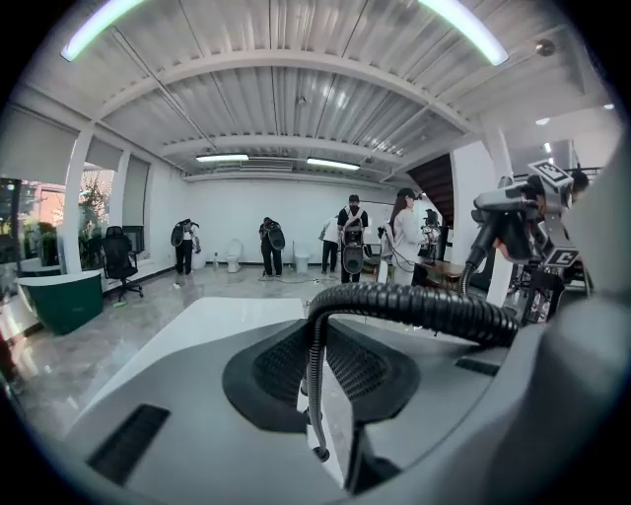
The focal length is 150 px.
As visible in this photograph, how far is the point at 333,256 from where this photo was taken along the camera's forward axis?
3467 millimetres

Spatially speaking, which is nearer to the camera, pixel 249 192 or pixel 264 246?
pixel 264 246

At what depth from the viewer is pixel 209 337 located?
31.18 inches

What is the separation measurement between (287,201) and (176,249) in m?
2.965

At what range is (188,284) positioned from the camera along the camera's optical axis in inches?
91.55

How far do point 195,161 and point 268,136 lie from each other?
2.209 m

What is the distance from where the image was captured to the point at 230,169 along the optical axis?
10.639ft

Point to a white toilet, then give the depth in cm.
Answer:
(234, 258), 326.5 cm

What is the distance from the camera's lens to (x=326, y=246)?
3322 millimetres

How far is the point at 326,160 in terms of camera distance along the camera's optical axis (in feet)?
8.919

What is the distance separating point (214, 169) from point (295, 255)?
3321mm

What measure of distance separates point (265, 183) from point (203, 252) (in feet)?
8.184

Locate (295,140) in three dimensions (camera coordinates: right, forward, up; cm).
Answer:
(-35.8, 237.8, 198.7)

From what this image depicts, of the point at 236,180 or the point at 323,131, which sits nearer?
the point at 323,131

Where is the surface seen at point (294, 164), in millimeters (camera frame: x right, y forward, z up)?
(-534, 3566, 2203)

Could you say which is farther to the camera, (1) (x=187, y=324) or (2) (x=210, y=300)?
(2) (x=210, y=300)

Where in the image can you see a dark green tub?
[58,297]

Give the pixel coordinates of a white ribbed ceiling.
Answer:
(296, 99)

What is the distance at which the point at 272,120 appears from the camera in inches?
75.05

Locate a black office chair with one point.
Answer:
(120, 258)

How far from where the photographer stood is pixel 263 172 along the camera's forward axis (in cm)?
335.1

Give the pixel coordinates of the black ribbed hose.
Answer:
(414,306)
